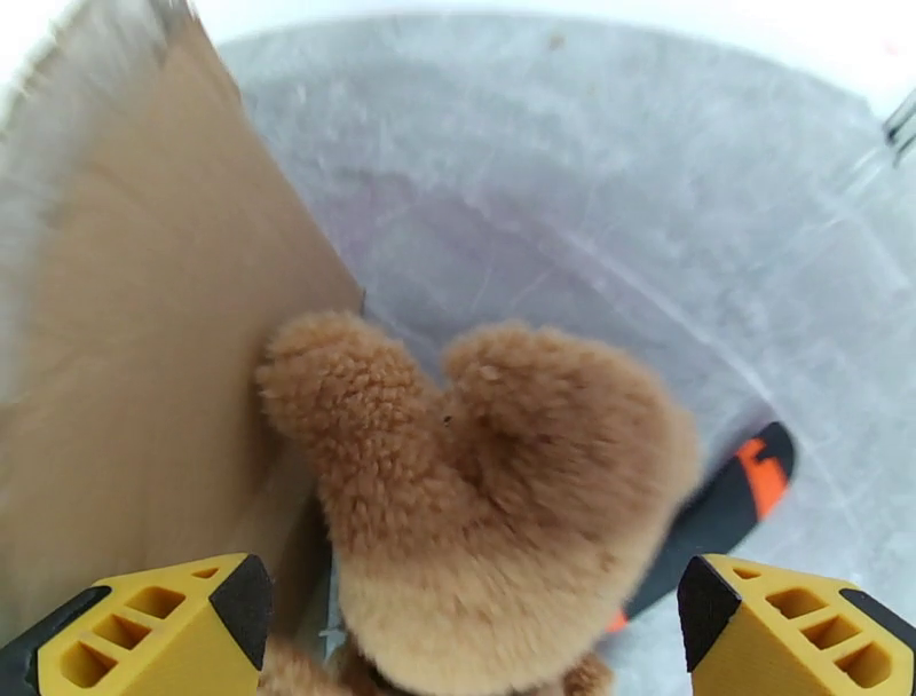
Prompt: What lateral offset separates the brown plush toy located at 494,503 from the gripper's fingertips? Tell me briefly.
Response: About 0.4 cm to the right.

Prompt: how far ahead along the gripper direction is the brown plush toy located at 494,503
Tell me briefly.
Response: 4.0 cm from the fingertips.

